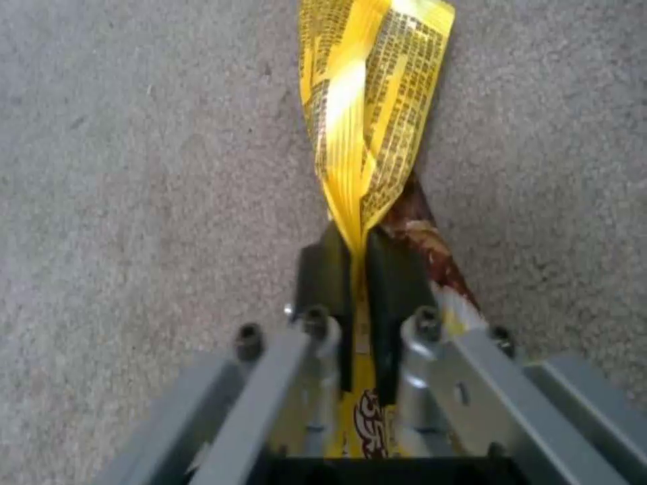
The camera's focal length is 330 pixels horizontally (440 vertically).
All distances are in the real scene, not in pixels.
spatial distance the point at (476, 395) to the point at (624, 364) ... 0.067 metres
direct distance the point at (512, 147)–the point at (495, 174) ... 0.011 metres
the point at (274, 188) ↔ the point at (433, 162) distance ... 0.065 metres
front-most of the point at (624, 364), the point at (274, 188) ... The point at (624, 364)
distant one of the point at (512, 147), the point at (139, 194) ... The point at (139, 194)
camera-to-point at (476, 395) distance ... 0.071 metres
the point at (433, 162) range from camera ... 0.128 metres
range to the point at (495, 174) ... 0.123 metres
